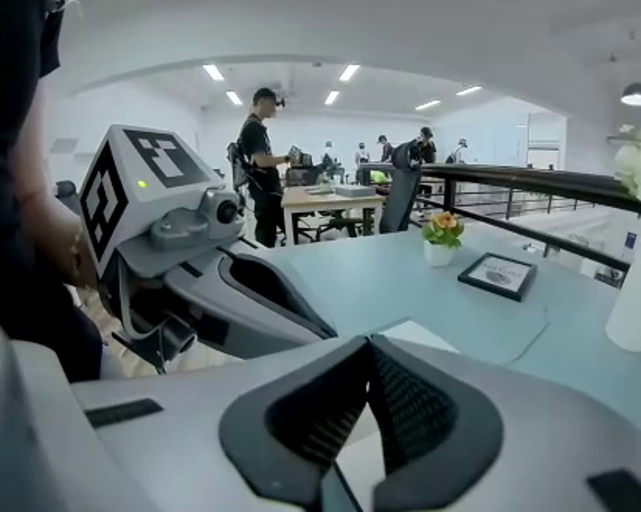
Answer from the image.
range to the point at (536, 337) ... 28.7 cm.
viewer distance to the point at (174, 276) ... 12.9 cm.
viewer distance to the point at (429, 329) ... 37.2 cm.
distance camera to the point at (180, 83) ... 398.5 cm.
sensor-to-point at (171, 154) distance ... 15.2 cm.
